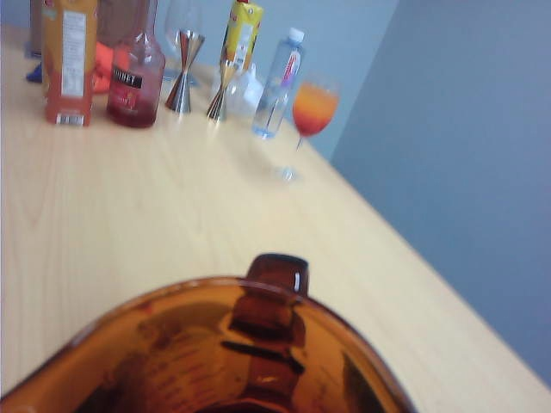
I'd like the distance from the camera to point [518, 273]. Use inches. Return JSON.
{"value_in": 60.4}
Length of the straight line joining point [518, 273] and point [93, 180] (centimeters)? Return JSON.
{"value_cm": 157.0}
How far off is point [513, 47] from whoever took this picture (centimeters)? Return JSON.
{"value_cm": 159.5}
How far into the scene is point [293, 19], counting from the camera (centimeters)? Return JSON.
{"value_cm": 197.2}
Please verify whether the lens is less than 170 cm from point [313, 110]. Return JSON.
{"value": true}
